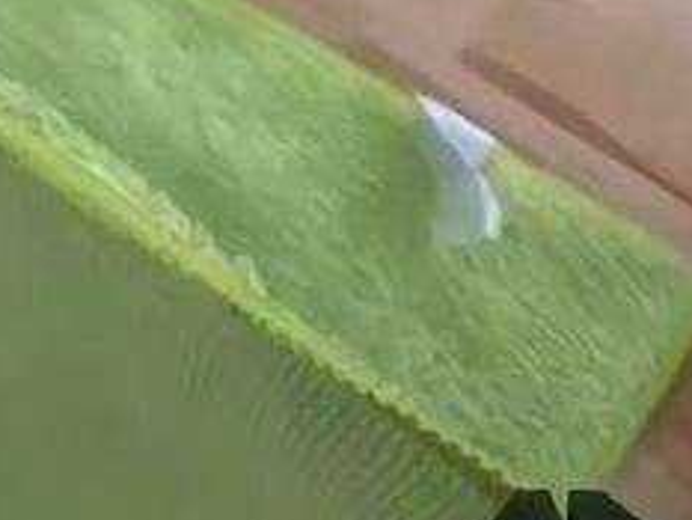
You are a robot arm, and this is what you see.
The photo places the hem seen at column 149, row 212 at a depth of two hundred twenty-five millimetres.
The photo places pixel column 372, row 319 at a depth of two hundred two millimetres.
The photo places pixel column 556, row 105 at a depth of two hundred eight millimetres.
The photo places pixel column 589, row 87 at a depth of two hundred seven millimetres.
The photo places pixel column 530, row 153 at a depth of two hundred six millimetres.
The photo places pixel column 396, row 479 at a depth of one hundred ninety millimetres.
In camera coordinates, pixel column 473, row 123 has a depth of two hundred eleven millimetres.
Looking through the camera, pixel column 631, row 334 is about one hundred eighty-seven millimetres away.
